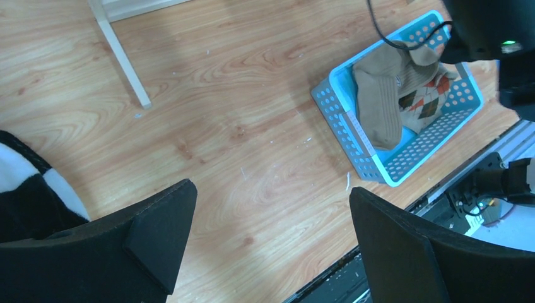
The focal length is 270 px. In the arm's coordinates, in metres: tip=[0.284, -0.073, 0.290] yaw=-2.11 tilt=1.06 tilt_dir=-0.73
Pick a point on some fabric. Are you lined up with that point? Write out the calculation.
Fabric: at (41, 205)
Going straight down, the gripper lands at: (211, 192)
Offset right in the picture ≈ -0.174 m
Offset up in the picture ≈ -0.018 m
Picture right, in the arm's axes = (cos(yaw), sin(yaw)) = (cos(-2.11), sin(-2.11)) = (-0.513, -0.858)
Picture up, in the arm's axes = (-sin(yaw), cos(yaw)) = (0.858, -0.513)
Move = offset right · picture right + offset up · picture up = -0.174 · (-0.513, -0.858) + (-0.018) · (0.858, -0.513) = (0.074, 0.159) m
Target = tip + move = (0.284, -0.073) + (0.074, 0.159) = (0.358, 0.086) m
Distance to move = √(0.074² + 0.159²) = 0.175 m
Lined up (within 0.02 m)? 0.175 ≥ 0.02, so no
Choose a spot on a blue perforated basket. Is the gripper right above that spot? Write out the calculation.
Blue perforated basket: at (380, 172)
Going straight down, the gripper lands at: (211, 192)
Offset right in the picture ≈ 0.246 m
Offset up in the picture ≈ 0.038 m
Picture right, in the arm's axes = (cos(yaw), sin(yaw)) = (cos(-2.11), sin(-2.11)) = (-0.513, -0.858)
Picture up, in the arm's axes = (-sin(yaw), cos(yaw)) = (0.858, -0.513)
Move = offset right · picture right + offset up · picture up = 0.246 · (-0.513, -0.858) + 0.038 · (0.858, -0.513) = (-0.094, -0.231) m
Target = tip + move = (0.284, -0.073) + (-0.094, -0.231) = (0.190, -0.304) m
Distance to move = √((-0.094)² + (-0.231)²) = 0.249 m
Lined up (within 0.02 m)? 0.249 ≥ 0.02, so no
